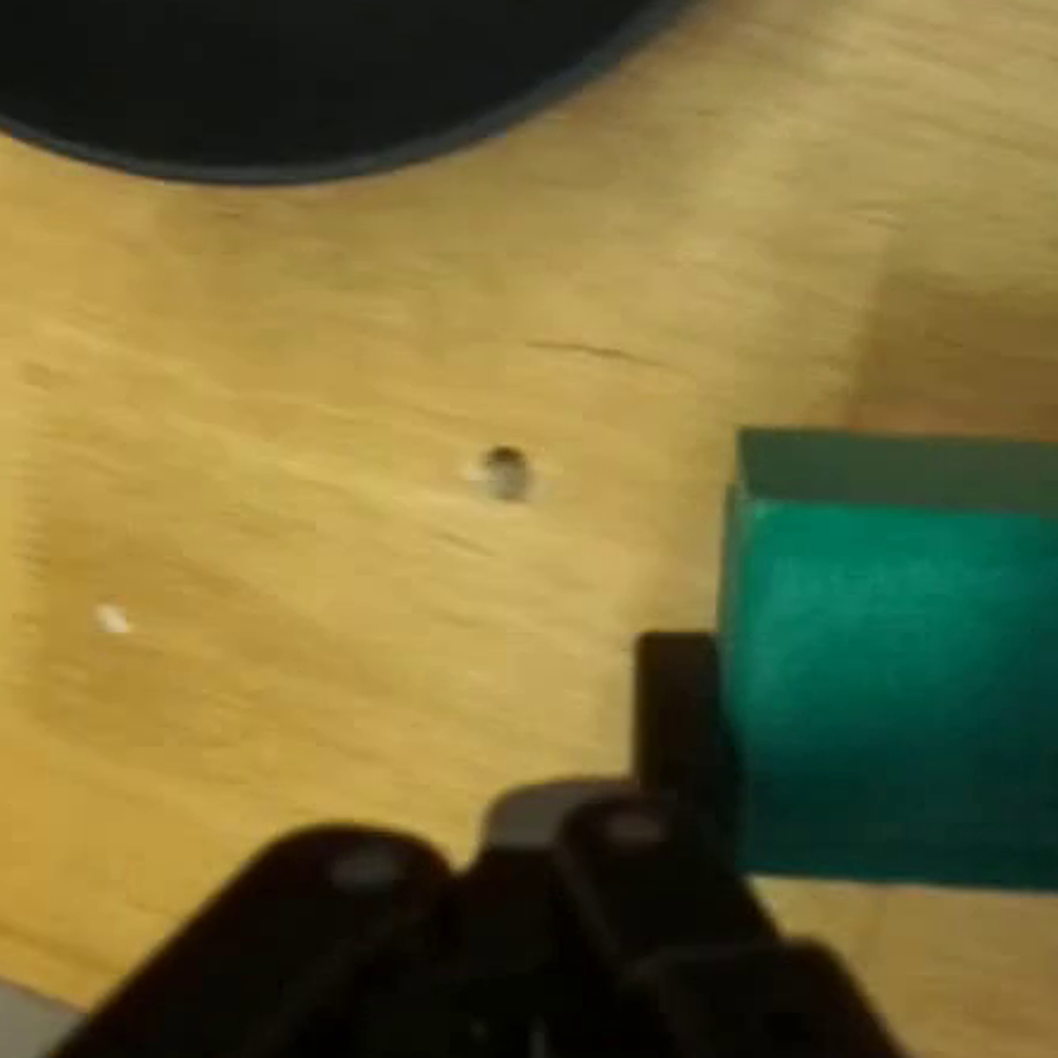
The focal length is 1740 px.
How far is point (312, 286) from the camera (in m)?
0.283
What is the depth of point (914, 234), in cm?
24.9
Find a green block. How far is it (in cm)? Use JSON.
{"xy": [935, 557], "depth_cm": 14.4}
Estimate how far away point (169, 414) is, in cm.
30.2
